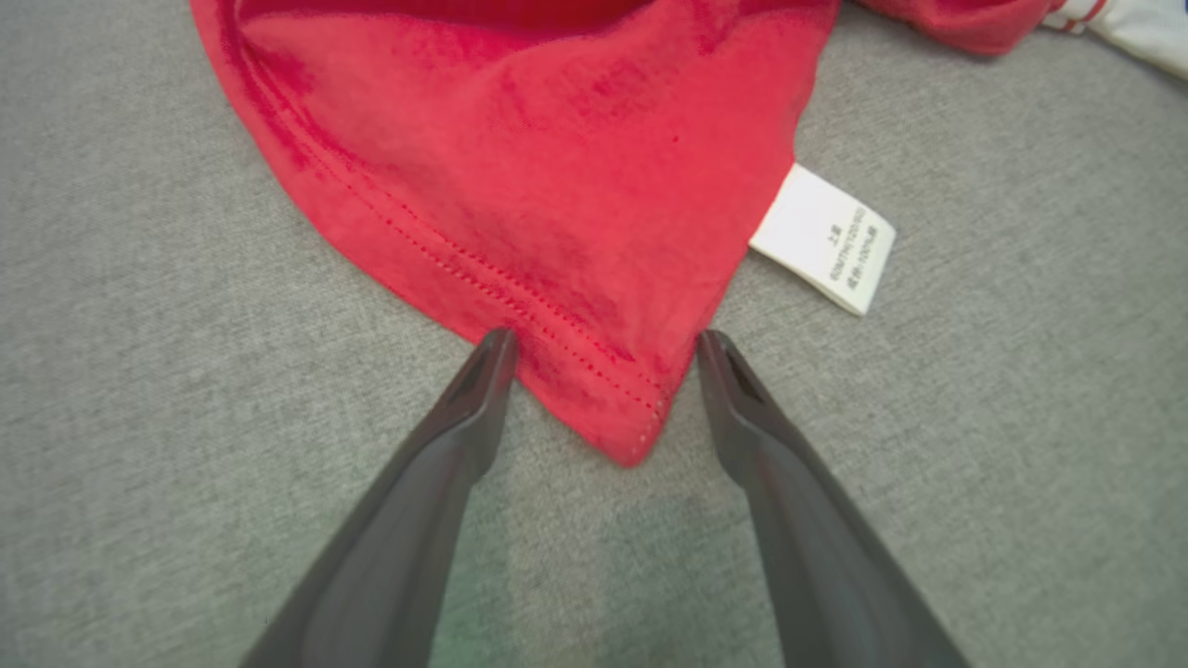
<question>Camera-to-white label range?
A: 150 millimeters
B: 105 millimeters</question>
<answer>B: 105 millimeters</answer>
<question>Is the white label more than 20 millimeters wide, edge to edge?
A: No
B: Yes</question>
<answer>B: Yes</answer>
